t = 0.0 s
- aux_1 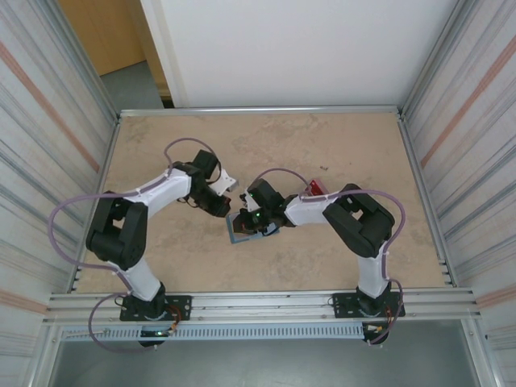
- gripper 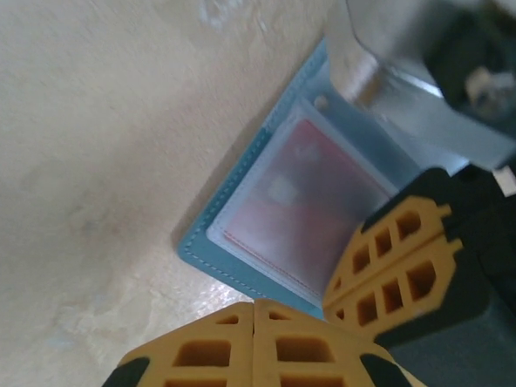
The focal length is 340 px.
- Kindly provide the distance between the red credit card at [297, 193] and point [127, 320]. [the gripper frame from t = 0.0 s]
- Straight line: 8.2 centimetres.
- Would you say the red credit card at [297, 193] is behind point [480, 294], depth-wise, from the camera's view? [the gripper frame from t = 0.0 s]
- yes
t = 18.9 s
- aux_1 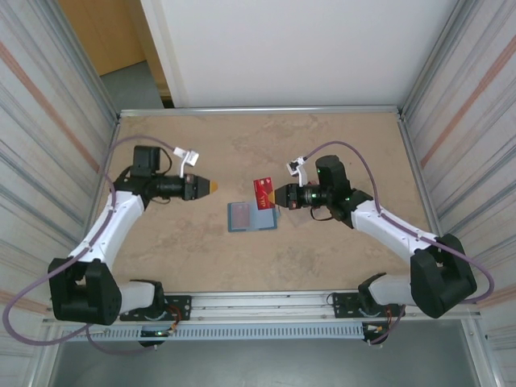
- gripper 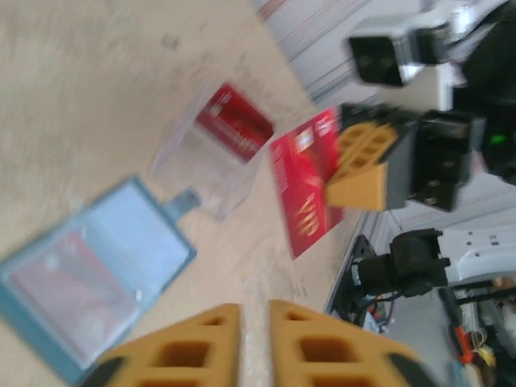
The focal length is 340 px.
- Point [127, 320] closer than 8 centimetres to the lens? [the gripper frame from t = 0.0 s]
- no
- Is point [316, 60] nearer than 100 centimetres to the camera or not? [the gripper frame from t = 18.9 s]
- yes
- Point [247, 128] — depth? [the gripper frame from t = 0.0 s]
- The camera is 13.1 centimetres from point [247, 128].
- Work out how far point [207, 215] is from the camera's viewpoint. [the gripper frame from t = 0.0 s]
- 12.7 centimetres, roughly.
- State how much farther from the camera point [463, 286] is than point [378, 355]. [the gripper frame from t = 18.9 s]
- Around 92.1 centimetres, I think.
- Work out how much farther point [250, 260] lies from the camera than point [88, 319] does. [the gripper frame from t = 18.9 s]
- About 16.6 centimetres further away.
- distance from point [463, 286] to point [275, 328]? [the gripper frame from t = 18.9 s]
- Just about 111.0 centimetres.
